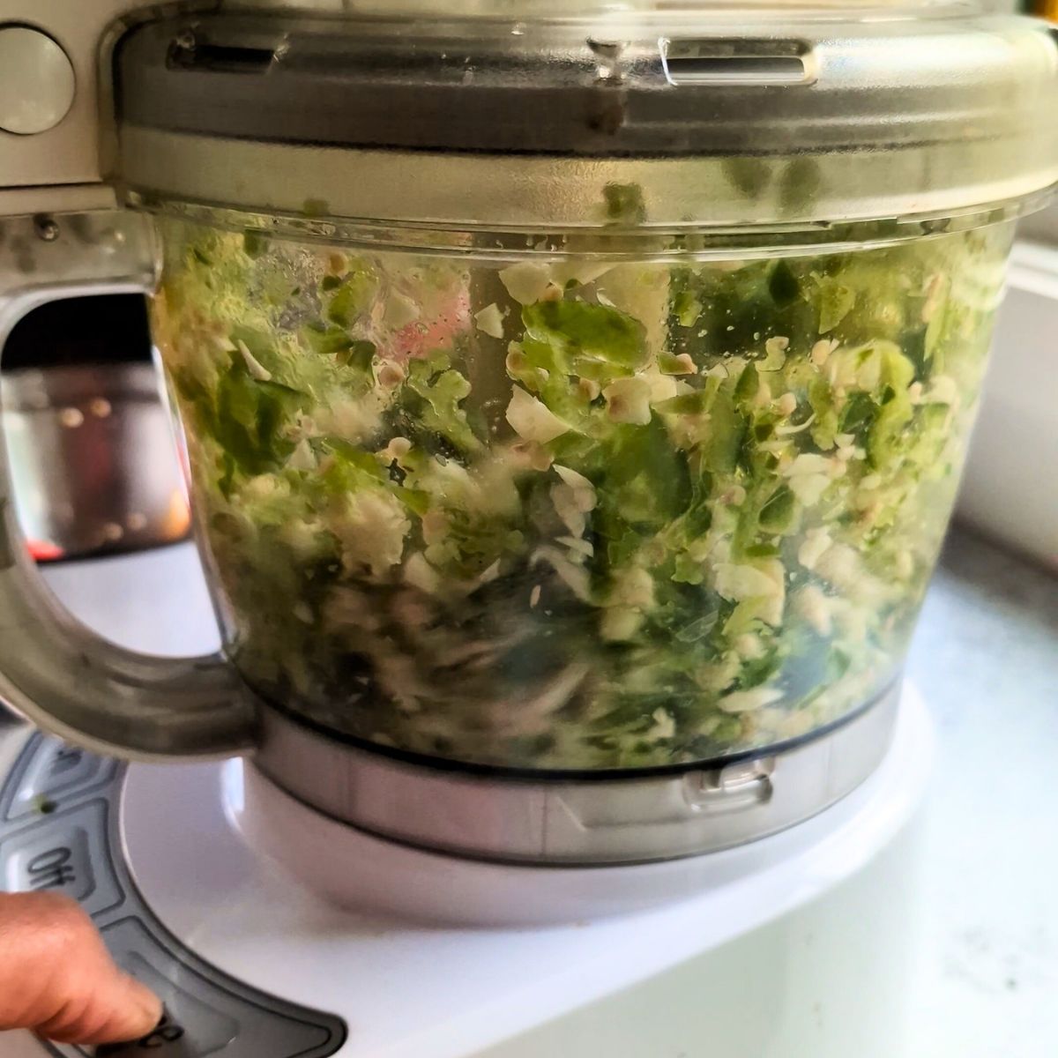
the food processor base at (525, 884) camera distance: 355 mm
